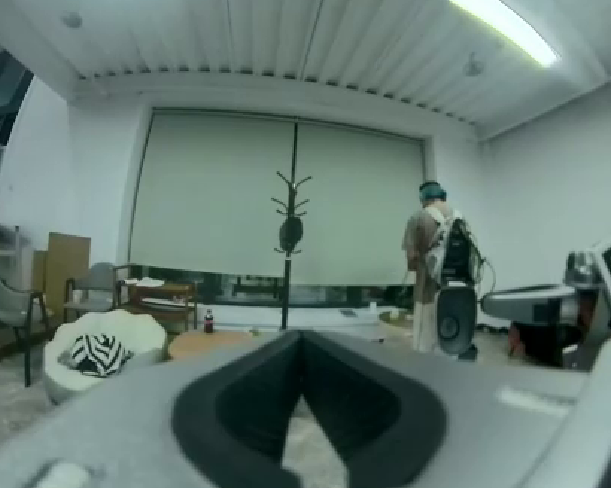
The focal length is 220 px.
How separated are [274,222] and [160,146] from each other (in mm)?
1544

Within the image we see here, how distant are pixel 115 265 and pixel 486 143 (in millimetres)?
4799

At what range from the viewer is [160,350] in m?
1.247

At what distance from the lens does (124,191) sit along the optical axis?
180.1 cm

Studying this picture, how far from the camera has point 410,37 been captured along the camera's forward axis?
1.348 meters

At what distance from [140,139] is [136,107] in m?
0.364

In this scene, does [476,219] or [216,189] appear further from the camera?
[476,219]

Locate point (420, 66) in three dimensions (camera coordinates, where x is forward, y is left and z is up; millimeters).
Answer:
(1662, -1162, 1694)

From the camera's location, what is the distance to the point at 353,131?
8.028ft

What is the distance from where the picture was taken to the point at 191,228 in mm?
2121

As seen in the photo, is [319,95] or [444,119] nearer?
[319,95]

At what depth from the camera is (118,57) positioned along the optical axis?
4.478 ft

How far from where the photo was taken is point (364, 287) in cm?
254.1

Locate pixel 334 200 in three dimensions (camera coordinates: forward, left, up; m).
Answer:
(2.395, -0.319, 0.475)

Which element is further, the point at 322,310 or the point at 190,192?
the point at 322,310

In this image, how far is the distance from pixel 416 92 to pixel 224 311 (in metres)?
3.172

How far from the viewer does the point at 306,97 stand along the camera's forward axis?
2053mm

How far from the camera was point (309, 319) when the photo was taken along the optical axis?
220.4 centimetres

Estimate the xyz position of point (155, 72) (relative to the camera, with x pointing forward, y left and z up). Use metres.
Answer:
(1.703, 1.617, 1.830)

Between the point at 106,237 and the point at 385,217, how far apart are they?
9.801 ft

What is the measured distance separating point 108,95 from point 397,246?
12.534 ft
